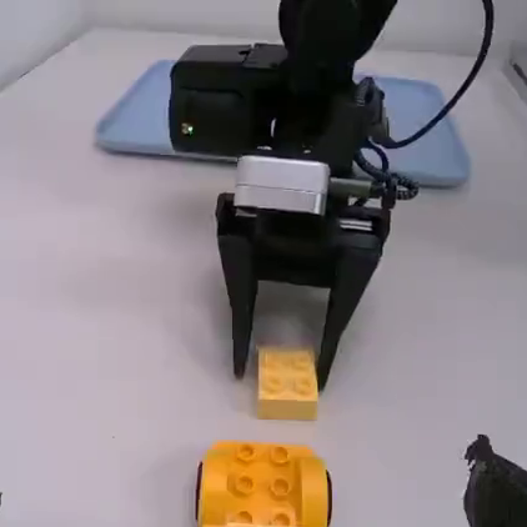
(1) Does a 1 cm opening suffice to grasp the pale yellow studded plastic block at (287,377) across its width? Reply YES or NO.
Solution: NO
(2) How far does the pale yellow studded plastic block at (287,377) lie from the point of view of this shot (centimeters)?
Solution: I'd say 27.5 cm.
